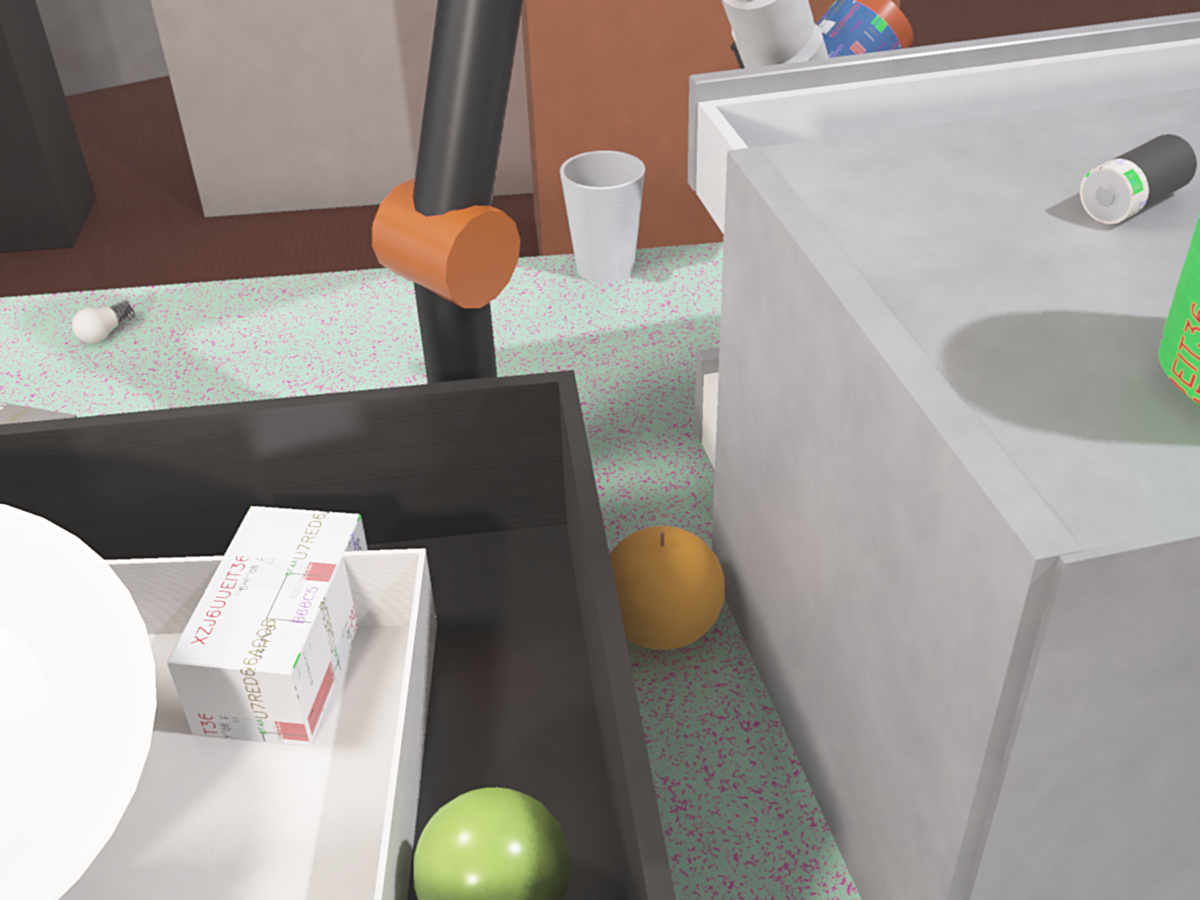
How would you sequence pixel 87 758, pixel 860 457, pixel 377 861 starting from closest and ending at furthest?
pixel 860 457 → pixel 87 758 → pixel 377 861

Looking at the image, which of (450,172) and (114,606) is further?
(450,172)

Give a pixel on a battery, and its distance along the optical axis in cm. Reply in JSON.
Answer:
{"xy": [1138, 178], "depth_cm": 53.9}

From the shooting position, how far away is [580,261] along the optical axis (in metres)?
1.077

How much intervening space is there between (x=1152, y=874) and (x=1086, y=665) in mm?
166

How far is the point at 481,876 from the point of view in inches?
21.87

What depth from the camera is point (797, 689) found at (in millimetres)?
661

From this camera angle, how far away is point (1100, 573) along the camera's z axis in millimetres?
396

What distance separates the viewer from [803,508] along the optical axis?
0.601m

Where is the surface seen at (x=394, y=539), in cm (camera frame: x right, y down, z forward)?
(-13.6, 5.9, 82.4)

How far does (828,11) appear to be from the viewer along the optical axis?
0.996m

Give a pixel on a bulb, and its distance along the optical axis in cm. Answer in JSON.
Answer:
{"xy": [101, 321], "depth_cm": 101.4}

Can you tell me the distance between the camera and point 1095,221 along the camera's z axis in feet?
1.825

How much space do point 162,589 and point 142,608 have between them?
0.86 inches

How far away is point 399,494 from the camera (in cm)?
80.0

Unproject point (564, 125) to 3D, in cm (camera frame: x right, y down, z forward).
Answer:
(-5.9, -53.8, 206.9)

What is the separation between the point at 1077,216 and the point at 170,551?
0.575m

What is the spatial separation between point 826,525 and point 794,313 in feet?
0.322

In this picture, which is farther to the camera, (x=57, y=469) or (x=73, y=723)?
(x=57, y=469)
